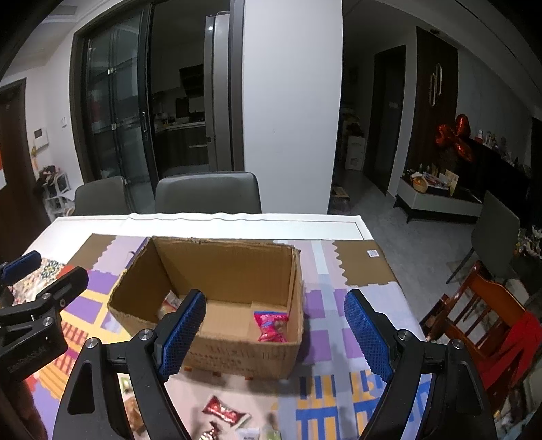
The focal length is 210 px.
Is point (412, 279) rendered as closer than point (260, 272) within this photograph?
No

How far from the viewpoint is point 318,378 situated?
24.9cm

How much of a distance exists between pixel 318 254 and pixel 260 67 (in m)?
1.13

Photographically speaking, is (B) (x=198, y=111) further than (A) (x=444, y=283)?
Yes

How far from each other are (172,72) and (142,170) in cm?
235.8

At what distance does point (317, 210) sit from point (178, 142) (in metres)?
2.73

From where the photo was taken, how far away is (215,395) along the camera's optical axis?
22.2cm

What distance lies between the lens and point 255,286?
1.105 ft

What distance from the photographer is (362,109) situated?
9.859ft

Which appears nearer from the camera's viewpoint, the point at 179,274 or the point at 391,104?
the point at 179,274

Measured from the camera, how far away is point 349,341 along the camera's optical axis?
11.84 inches

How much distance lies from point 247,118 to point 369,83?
277.5 centimetres

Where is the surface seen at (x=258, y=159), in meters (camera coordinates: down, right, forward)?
(-0.393, -0.083, 1.338)

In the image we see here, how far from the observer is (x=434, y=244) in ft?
5.49

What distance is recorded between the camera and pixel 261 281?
0.33 m

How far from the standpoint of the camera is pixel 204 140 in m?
3.10

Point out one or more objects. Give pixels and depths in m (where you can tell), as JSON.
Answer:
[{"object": "pale packet", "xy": [169, 303], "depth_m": 0.322}, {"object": "red garment", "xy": [519, 344]}, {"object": "pink snack packet", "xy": [271, 326], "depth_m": 0.289}, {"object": "red wrapped candy", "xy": [225, 413]}, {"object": "open cardboard box", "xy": [245, 356], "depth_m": 0.187}, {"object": "white table", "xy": [204, 225], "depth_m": 0.609}]

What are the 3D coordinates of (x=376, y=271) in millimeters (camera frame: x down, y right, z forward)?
(120, 249, 441)
